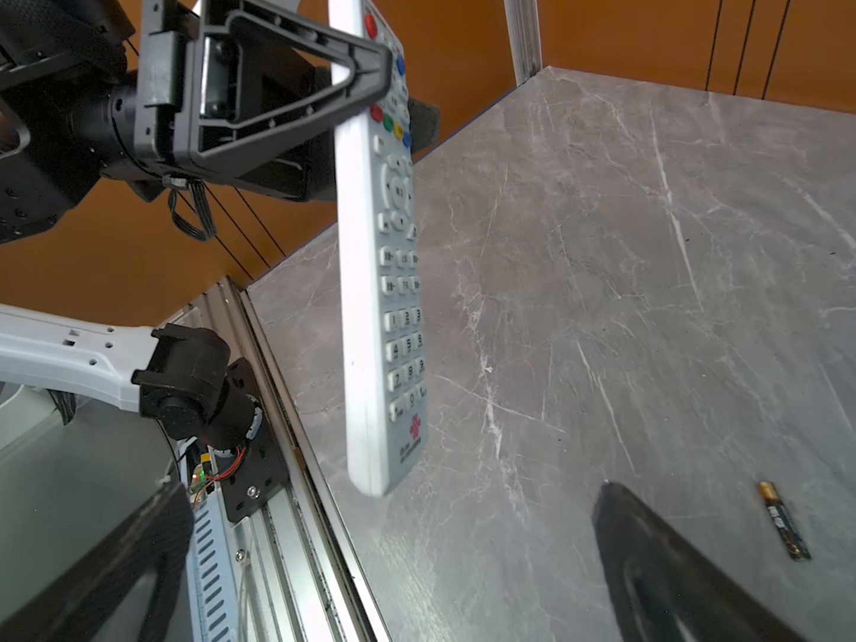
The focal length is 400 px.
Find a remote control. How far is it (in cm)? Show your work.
Position in the image: (378, 276)
Edge pixels: (370, 1), (389, 491)
Span in the image = √((389 − 370)² + (491 − 1)²) = 490 px
True span ≈ 17.5 cm
Distance from the camera = focal length × true span ÷ span in the image = 400 × 17.5 ÷ 490 = 14.3 cm
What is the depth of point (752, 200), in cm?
43.2
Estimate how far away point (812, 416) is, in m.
0.298
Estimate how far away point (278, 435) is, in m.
0.462
